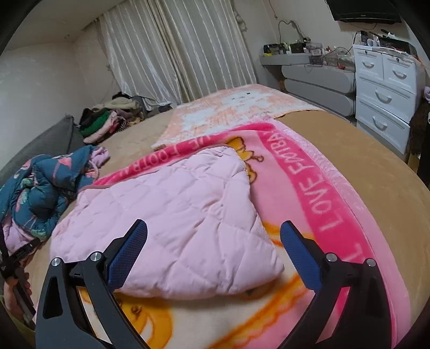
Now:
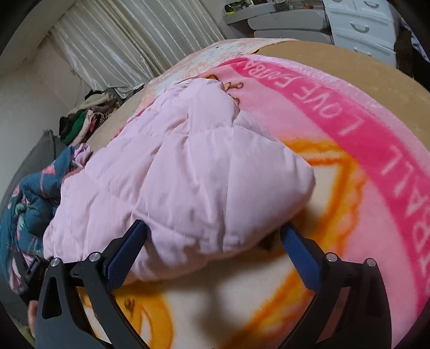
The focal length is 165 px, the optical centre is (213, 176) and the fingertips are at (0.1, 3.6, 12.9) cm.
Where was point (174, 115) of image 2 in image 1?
[209, 195]
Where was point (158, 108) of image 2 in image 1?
[193, 171]
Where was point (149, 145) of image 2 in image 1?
[189, 214]
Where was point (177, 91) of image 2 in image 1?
[210, 159]
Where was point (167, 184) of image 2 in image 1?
[205, 254]
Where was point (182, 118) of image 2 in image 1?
[215, 198]
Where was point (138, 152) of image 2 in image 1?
[180, 216]
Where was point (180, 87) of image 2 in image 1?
[213, 155]
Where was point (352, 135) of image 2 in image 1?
[329, 232]
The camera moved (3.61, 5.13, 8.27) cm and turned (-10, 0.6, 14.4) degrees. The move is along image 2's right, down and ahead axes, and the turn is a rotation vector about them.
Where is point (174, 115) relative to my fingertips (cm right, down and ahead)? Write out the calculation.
Same point in image 1: (209, 195)
Lens distortion: too large to triangulate
Depth by eye ≈ 16.8 cm
Right of the camera ≈ -4.3 cm
Down from the camera ≈ -6.6 cm
Offset = (right, down, depth) - fingertips = (-4.3, -6.6, 16.8) - (0.1, 3.6, 12.9) = (-4.4, -10.2, 3.9) cm
Between the fingers? no
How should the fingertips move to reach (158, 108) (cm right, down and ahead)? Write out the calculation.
Same point in image 1: (193, 171)
Lens distortion: too large to triangulate
Depth by eye ≈ 21.7 cm
Right of the camera ≈ -8.1 cm
Down from the camera ≈ -9.9 cm
Offset = (right, down, depth) - fingertips = (-8.1, -9.9, 21.7) - (0.1, 3.6, 12.9) = (-8.2, -13.5, 8.8) cm
Between the fingers? no
